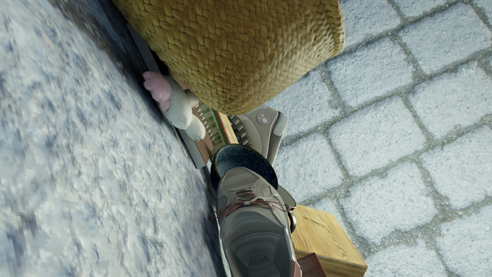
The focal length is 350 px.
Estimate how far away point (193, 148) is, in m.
0.538
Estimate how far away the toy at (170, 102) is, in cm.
42.7
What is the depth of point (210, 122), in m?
0.704
